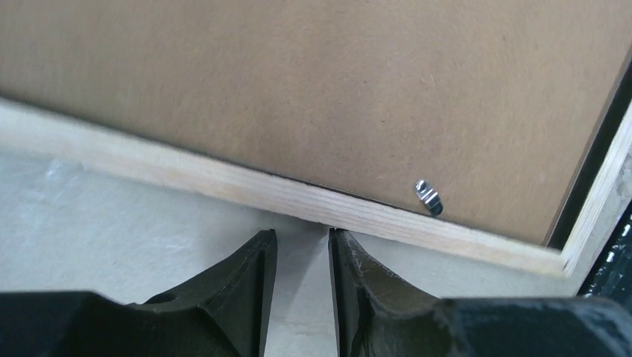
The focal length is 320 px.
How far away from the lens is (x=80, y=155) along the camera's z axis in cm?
11.8

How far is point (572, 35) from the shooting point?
161 mm

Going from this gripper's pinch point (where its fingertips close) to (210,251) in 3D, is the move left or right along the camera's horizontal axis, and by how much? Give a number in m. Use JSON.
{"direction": "left", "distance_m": 0.042}

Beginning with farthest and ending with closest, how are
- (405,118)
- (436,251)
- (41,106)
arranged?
(436,251)
(405,118)
(41,106)

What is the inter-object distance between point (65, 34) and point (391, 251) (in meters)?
0.16

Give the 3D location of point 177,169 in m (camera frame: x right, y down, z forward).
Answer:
(-0.056, -0.005, 0.126)

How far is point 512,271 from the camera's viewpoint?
18.8 cm

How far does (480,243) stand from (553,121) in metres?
0.08

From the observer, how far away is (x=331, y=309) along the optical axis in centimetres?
16.9

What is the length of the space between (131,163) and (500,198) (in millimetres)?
177

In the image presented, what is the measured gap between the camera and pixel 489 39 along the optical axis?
14.9cm

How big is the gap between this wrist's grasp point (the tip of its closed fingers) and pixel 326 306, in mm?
47

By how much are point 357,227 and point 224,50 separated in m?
0.10

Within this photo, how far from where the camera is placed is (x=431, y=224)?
6.36 inches

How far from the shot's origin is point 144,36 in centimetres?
11.3

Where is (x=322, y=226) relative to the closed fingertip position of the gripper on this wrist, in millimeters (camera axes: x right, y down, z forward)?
(8, -3, 6)

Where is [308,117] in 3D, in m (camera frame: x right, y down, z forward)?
(-0.005, -0.027, 0.134)

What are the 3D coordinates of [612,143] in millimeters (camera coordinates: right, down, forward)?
(170, -22, 184)

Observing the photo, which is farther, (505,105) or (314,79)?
(505,105)

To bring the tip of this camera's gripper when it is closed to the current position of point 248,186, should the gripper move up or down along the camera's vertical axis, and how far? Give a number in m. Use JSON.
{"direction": "up", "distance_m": 0.023}

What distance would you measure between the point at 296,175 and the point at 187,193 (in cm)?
4.7

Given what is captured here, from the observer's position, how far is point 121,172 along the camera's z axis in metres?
0.12

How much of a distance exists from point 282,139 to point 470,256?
121 mm

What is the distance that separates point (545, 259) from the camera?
188 millimetres

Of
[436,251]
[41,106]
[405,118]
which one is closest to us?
[41,106]

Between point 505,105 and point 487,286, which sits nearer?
point 505,105
